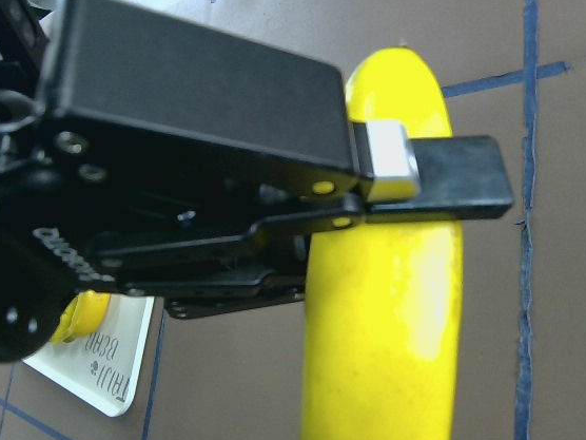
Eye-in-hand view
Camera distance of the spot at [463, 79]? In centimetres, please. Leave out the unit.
39.3
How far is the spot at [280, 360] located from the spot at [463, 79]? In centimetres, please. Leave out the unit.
29.0
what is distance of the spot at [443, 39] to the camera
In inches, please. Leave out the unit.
16.2
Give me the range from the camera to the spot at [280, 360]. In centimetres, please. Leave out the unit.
45.2
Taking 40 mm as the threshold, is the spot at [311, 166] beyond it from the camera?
Yes
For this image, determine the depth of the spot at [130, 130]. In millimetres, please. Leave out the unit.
91
